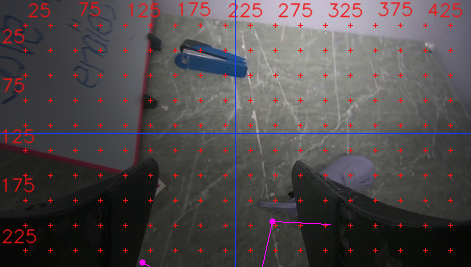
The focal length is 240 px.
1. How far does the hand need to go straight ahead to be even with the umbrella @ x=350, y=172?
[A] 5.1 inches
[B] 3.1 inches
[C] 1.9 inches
A
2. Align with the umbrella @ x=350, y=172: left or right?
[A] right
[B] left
A
